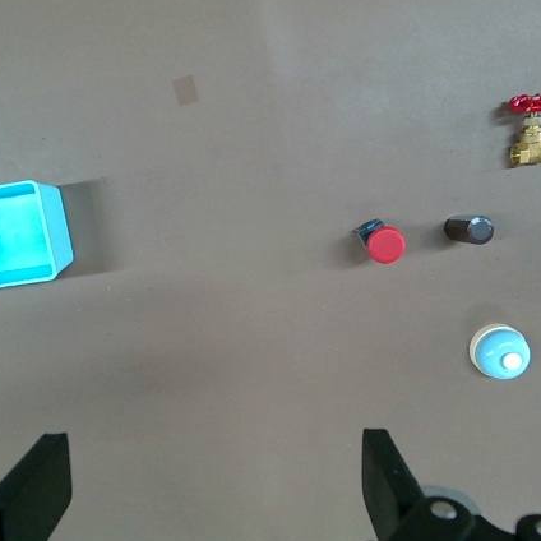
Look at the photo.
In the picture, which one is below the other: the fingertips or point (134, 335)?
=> the fingertips
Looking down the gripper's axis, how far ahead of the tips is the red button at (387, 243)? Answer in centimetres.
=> 34.8
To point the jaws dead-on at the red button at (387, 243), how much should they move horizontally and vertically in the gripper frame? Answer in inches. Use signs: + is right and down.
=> [5.9, -1.8]
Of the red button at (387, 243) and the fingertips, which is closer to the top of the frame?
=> the red button at (387, 243)
